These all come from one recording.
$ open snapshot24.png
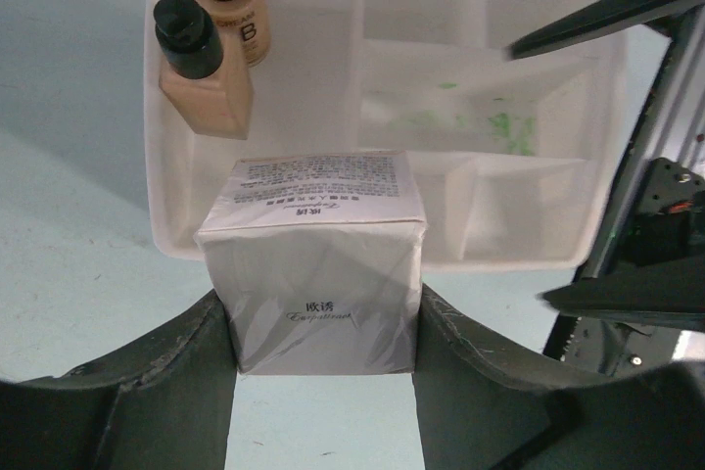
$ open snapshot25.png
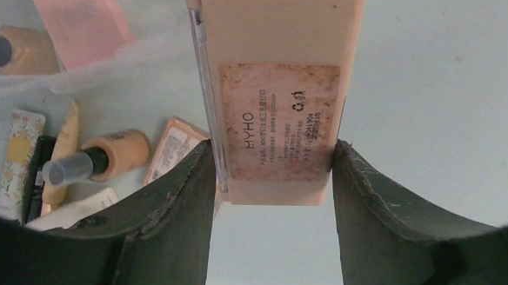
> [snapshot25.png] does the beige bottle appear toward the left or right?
left
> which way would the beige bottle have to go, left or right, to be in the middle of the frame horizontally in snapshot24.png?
right
